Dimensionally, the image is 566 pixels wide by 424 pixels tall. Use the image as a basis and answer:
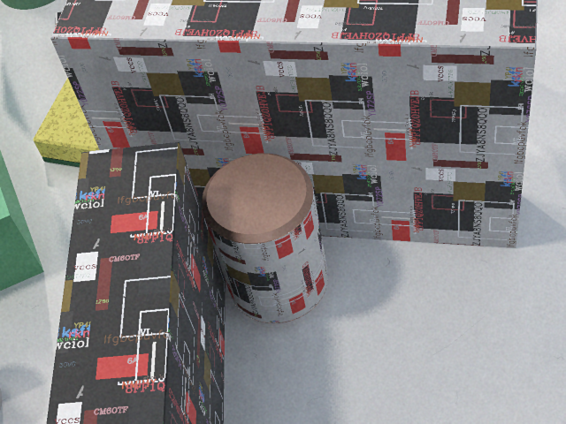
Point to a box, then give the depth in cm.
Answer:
(325,101), 62.0 cm

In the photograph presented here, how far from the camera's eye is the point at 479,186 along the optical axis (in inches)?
26.16

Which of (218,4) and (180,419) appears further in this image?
(218,4)

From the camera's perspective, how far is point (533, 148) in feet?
2.521

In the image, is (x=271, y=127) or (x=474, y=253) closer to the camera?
(x=271, y=127)

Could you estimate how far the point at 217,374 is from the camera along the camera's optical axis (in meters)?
0.658

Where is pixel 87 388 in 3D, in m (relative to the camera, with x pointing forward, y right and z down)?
(0.511, -0.102, 0.092)

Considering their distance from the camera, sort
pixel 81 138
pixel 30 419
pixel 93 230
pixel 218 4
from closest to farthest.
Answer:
pixel 93 230, pixel 218 4, pixel 30 419, pixel 81 138

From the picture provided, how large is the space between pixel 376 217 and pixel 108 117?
20.5cm

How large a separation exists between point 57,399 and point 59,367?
0.063ft

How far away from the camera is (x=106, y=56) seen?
0.620m

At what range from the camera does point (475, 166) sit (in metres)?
0.648

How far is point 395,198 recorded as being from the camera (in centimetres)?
69.1

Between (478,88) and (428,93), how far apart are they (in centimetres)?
3.1

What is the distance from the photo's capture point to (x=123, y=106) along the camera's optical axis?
0.658 metres

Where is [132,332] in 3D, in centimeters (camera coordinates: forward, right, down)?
(52.8, -8.1, 6.5)

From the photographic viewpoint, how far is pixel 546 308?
2.243 ft

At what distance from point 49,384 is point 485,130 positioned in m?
0.353
